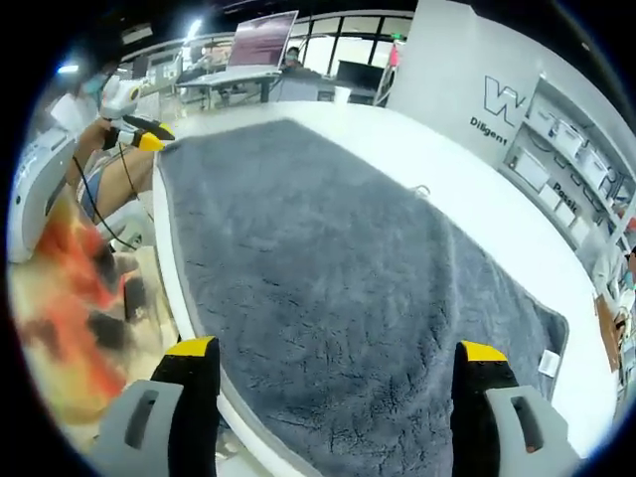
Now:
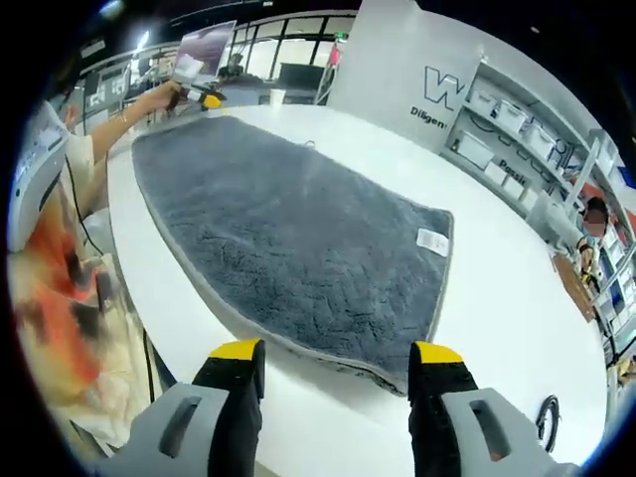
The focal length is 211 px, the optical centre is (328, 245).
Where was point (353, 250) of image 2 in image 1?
[441, 302]
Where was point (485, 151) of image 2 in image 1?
[541, 172]
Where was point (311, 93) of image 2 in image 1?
[370, 93]
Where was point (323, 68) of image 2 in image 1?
[382, 68]
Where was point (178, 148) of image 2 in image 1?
[236, 143]
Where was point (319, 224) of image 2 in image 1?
[407, 264]
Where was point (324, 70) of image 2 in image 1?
[384, 70]
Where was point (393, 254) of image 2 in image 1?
[476, 307]
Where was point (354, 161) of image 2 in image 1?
[431, 180]
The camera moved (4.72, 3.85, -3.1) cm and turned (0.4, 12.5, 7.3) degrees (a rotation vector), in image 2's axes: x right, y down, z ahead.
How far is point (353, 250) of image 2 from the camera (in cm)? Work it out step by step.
Match in image 1: (441, 302)
Lens distortion: too large to triangulate
Estimated depth ~ 22.5 cm
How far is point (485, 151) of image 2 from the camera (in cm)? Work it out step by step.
Match in image 1: (541, 172)
Lens distortion: too large to triangulate
Estimated depth ~ 158.1 cm
